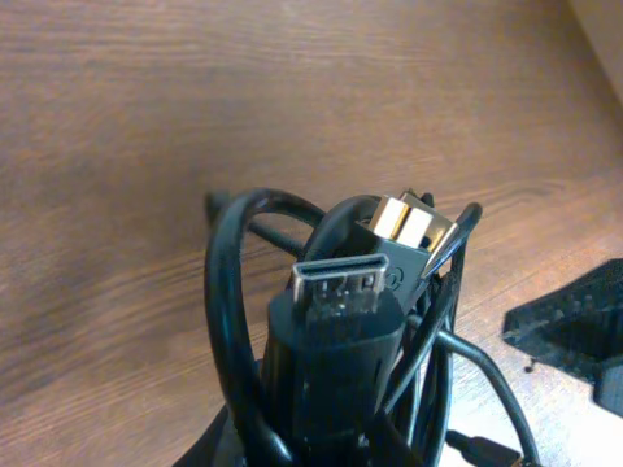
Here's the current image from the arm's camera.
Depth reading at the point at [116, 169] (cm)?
24.0
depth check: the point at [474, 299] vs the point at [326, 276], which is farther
point at [474, 299]
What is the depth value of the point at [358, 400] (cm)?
7.1
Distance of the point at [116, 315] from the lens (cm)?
21.6
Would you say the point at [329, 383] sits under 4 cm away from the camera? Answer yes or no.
no
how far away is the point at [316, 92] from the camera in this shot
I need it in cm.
34.6
